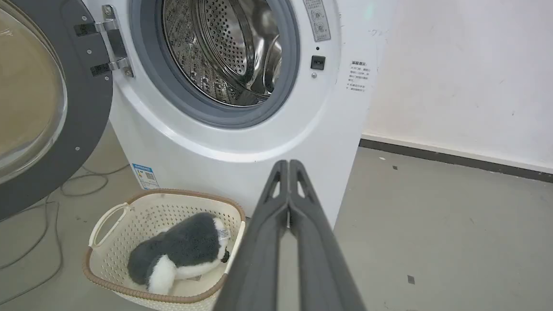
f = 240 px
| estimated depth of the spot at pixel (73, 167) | 46.9 centimetres |
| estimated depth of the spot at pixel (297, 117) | 46.0 centimetres |
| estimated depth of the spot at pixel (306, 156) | 48.5 centimetres |
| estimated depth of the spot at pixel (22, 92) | 37.3 centimetres |
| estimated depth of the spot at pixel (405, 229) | 68.9 centimetres |
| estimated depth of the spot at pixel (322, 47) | 37.2 centimetres |
